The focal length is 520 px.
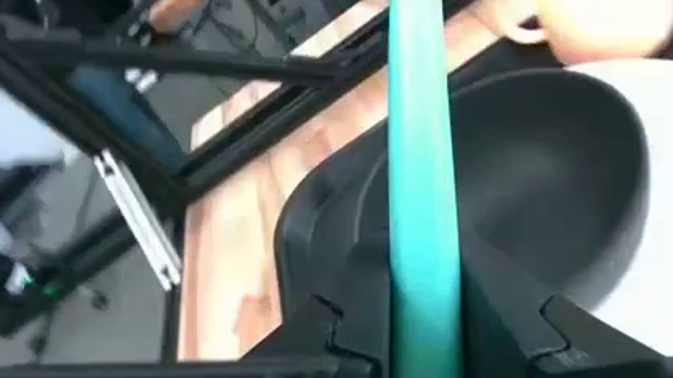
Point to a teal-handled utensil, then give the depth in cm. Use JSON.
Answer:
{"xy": [419, 156], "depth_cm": 8.9}

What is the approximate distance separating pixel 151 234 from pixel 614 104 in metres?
0.438

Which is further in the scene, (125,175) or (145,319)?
(145,319)

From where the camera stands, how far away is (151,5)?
153.0 cm

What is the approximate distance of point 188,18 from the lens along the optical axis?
1493 mm

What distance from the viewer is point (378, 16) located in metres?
0.571

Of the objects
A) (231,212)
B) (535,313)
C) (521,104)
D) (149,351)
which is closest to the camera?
(535,313)

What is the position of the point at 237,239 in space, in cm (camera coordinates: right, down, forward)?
(-9.1, 4.7, 50.1)

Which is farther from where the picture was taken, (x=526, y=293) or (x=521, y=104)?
(x=521, y=104)

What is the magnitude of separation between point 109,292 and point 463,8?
7.746 ft

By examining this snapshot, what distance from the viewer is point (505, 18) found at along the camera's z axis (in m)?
0.464

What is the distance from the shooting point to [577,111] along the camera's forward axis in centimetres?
25.8

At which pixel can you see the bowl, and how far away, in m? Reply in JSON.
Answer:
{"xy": [544, 172], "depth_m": 0.284}

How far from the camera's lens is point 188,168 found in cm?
61.8

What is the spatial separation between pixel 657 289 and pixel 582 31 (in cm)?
16.7

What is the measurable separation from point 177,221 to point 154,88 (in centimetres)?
121.8

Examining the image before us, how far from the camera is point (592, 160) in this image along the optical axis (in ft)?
0.837

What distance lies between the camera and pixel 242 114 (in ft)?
2.071

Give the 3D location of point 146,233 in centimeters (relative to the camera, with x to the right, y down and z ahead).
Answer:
(-18.5, 4.3, 53.1)
